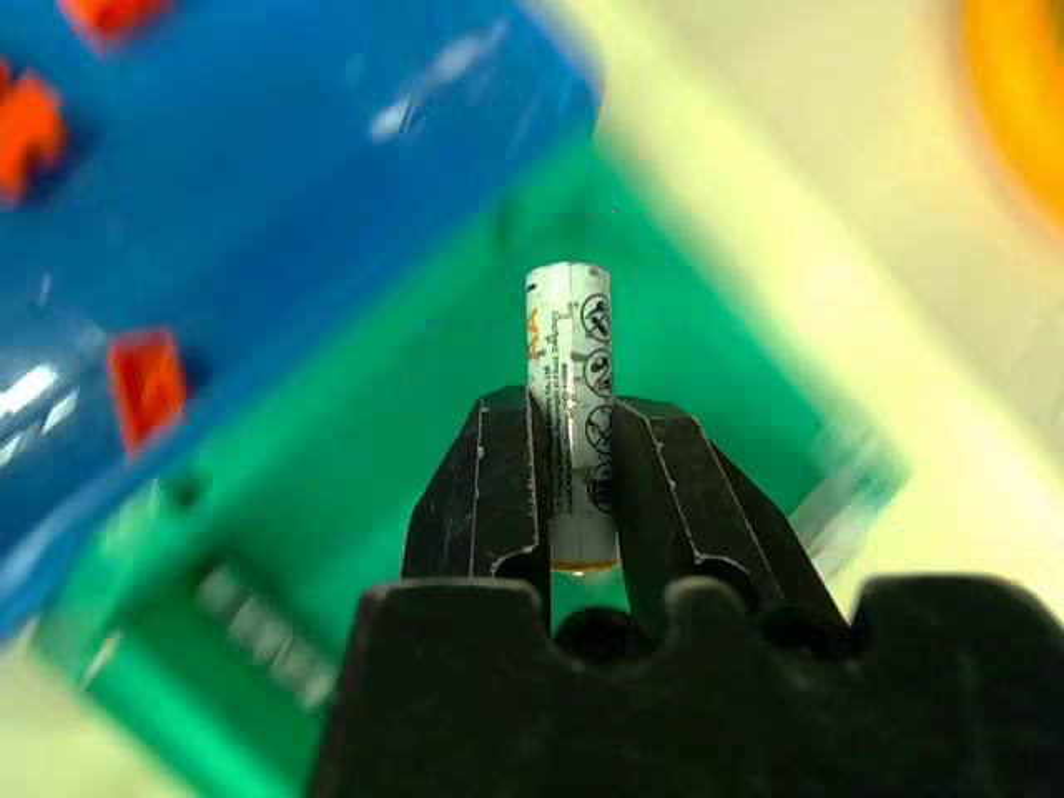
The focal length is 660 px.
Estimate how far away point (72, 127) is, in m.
0.19
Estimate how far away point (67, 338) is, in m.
0.18
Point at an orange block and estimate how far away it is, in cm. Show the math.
Location: (150, 389)
Opposite edges: (115, 398), (185, 383)
Apparent span = sqrt((185 - 115)^2 + (398 - 383)^2) = 72 px
Actual span ≈ 1.8 cm
Depth = focal length * actual span / apparent span = 660 * 1.8 / 72 = 16.5 cm
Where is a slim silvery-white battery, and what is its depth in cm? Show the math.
Location: (567, 295)
Opposite edges: (567, 263), (575, 570)
Apparent span = sqrt((575 - 567)^2 + (570 - 263)^2) = 307 px
Actual span ≈ 4.8 cm
Depth = focal length * actual span / apparent span = 660 * 4.8 / 307 = 10.3 cm
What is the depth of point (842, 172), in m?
0.23
